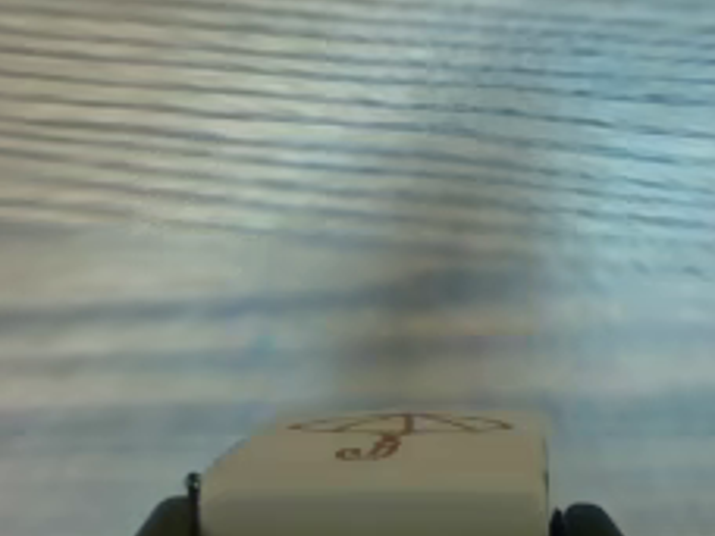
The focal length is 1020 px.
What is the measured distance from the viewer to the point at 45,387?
211 mm

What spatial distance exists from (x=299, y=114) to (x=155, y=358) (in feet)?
0.186

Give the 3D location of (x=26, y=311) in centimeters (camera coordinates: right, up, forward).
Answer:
(-6.6, -0.9, 21.1)

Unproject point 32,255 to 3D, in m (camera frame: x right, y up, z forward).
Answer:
(-0.065, 0.003, 0.211)

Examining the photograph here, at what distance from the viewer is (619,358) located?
196 millimetres

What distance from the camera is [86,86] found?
0.685 feet

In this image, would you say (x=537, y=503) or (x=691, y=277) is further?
(x=691, y=277)

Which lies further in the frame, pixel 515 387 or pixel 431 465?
pixel 515 387

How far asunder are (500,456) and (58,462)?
0.141 m

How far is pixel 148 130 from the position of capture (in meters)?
0.207

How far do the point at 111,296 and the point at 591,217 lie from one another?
0.318 feet

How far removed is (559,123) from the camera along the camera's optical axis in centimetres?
19.7

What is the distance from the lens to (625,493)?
0.196 meters

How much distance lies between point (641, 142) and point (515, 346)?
47mm

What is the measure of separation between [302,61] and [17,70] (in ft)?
0.195

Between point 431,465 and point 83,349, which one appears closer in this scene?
point 431,465

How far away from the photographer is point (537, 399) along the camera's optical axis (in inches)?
7.80

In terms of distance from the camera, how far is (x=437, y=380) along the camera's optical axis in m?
0.200

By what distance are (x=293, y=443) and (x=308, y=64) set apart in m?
0.123

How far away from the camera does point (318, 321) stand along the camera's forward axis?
0.203 metres

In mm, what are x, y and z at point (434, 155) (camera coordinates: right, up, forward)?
(15, 22, 200)
